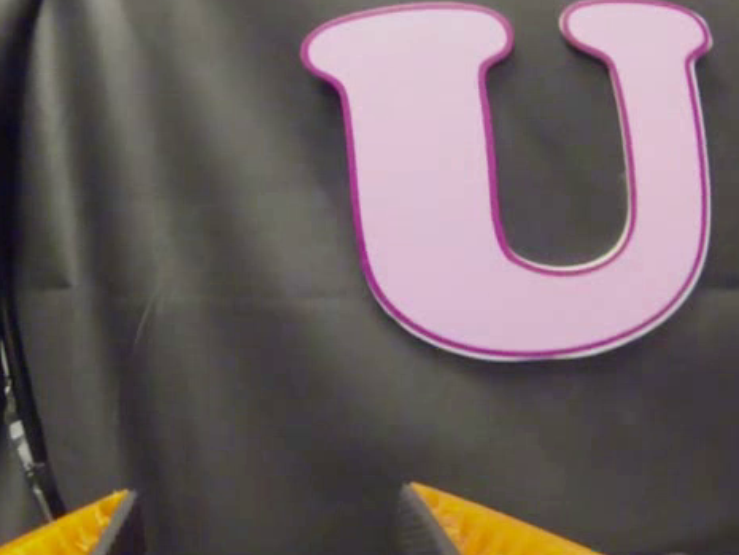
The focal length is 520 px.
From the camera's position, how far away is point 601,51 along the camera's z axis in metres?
0.326

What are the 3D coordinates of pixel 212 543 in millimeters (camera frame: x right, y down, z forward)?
(-133, 283, 407)

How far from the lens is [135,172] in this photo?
37.5 centimetres

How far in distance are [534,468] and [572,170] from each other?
258 millimetres

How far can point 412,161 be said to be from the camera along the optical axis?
1.182 feet

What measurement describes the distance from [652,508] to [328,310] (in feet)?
1.153

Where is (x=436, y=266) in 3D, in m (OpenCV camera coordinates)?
(0.048, -0.009, 0.370)

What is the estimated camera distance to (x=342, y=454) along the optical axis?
0.391 metres

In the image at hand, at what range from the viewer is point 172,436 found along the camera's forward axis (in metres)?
0.402

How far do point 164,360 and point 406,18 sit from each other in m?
0.363

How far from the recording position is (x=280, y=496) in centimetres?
39.9

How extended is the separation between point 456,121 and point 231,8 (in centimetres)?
20.5

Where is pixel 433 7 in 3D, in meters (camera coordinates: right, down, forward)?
(0.057, -0.229, 0.340)

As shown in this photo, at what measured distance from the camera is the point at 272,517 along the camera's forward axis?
1.314ft

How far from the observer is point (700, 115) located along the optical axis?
319 mm

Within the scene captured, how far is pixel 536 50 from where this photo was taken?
0.337 m

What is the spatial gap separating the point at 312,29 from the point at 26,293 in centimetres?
35.3

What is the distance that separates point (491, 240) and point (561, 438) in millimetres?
183
